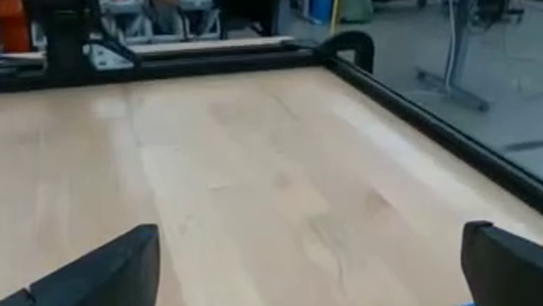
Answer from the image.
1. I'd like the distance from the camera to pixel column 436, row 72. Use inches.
137.3 inches
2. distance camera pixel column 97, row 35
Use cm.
69.4 centimeters
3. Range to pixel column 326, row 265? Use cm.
35.6 centimeters
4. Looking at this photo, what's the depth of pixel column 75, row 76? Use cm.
66.7 centimeters
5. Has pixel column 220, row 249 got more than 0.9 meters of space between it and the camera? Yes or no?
no
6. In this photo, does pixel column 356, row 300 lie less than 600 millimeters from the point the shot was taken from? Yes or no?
yes
